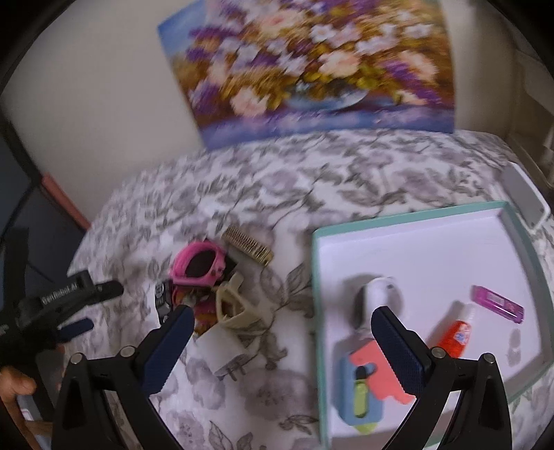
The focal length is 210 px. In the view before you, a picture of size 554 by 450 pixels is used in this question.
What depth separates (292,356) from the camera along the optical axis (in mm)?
183

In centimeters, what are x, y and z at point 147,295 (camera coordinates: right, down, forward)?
(-20.6, 8.0, 27.7)

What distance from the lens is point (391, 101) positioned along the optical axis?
0.300 meters

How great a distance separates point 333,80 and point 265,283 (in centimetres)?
37.4

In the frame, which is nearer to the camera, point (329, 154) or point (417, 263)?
point (417, 263)

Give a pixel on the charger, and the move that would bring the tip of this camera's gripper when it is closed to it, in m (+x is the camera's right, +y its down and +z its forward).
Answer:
(225, 350), offset (-0.053, 0.064, 0.050)

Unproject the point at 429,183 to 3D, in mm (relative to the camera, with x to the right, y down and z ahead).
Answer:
(216, -88, 247)

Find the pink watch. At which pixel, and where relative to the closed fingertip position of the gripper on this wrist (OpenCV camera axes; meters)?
(199, 265), offset (-0.087, -0.014, 0.084)

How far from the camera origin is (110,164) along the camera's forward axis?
59.9cm

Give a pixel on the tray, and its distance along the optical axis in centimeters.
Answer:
[409, 222], 20.5 centimeters

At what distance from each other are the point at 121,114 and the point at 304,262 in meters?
0.713

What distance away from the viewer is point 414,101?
28.1 cm

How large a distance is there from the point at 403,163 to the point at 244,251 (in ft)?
0.898

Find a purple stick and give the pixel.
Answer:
(499, 305)

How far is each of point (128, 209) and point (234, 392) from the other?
0.531 metres

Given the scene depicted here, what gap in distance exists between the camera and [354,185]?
28.0 centimetres

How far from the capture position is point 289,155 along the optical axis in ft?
1.196

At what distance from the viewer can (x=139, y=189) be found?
0.515 meters

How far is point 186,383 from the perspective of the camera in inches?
7.41

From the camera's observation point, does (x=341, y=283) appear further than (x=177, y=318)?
Yes

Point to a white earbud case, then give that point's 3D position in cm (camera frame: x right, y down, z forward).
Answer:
[379,294], at (9.5, 4.9, 18.6)

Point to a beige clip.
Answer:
[235,308]

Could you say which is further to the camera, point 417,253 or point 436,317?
point 417,253
